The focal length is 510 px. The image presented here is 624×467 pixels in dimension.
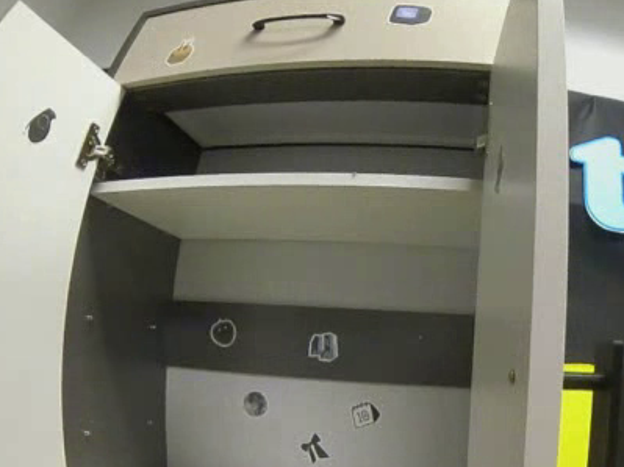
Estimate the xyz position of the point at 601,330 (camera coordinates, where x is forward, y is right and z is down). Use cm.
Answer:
(95.9, 63.8, 23.4)

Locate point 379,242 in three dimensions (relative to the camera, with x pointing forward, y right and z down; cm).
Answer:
(79.8, 10.7, 1.7)

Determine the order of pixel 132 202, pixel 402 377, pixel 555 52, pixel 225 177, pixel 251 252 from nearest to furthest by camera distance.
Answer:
pixel 555 52 < pixel 225 177 < pixel 132 202 < pixel 402 377 < pixel 251 252

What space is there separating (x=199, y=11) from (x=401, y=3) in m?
0.28

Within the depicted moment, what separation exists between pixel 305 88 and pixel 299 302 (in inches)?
15.03

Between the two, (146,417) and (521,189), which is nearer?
(521,189)

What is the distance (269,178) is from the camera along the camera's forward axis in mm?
555

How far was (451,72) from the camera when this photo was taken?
549mm

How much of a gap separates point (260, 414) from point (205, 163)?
495mm

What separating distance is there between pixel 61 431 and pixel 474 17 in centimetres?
73.5

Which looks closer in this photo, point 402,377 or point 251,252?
point 402,377

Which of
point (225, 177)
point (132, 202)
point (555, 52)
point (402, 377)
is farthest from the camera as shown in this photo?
point (402, 377)

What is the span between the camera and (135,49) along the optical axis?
637mm

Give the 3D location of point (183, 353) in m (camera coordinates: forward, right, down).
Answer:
(0.820, -0.227, 0.215)

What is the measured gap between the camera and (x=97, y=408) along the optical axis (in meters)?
0.60

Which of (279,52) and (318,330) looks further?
(318,330)

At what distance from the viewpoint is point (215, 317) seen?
0.83m

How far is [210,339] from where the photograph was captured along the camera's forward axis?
2.693ft

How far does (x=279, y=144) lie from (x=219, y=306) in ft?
1.05

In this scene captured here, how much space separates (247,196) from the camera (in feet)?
1.97

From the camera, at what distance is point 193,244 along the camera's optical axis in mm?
871

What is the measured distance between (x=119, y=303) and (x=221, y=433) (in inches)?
11.75

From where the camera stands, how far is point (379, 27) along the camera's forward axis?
0.58 m
